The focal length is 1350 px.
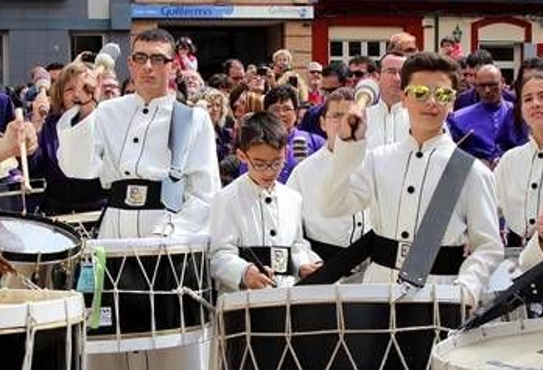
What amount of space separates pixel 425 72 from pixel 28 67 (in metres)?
20.2

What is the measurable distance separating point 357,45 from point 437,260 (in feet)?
71.0

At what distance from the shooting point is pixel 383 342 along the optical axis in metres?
4.47

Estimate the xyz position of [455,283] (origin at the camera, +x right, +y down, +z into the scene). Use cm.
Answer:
(65, 35, 479)

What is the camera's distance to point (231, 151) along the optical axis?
33.7 feet

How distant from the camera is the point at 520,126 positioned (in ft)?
28.3

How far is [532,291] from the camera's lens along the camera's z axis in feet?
13.3

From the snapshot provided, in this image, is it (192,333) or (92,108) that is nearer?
(192,333)

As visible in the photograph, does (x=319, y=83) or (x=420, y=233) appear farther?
(x=319, y=83)

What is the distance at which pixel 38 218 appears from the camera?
15.3ft

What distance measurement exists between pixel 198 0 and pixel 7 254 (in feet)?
69.6

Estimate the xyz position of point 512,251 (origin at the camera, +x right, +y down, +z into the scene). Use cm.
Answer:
(106, 29, 591)

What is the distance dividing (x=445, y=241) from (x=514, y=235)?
5.80 feet

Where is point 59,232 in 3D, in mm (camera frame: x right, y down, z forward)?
(-731, 164, 4639)

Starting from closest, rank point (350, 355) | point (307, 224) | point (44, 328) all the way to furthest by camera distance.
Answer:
point (44, 328) → point (350, 355) → point (307, 224)

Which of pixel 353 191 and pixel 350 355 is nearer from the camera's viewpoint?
pixel 350 355

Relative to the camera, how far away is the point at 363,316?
4.46 meters

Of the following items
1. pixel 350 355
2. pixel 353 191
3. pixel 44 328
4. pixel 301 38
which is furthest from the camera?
pixel 301 38

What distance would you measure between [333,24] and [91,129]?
65.1ft

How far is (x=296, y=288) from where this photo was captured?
4562 millimetres

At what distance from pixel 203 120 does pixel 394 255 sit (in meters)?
1.91

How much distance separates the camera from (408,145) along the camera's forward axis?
210 inches

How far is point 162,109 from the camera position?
679cm
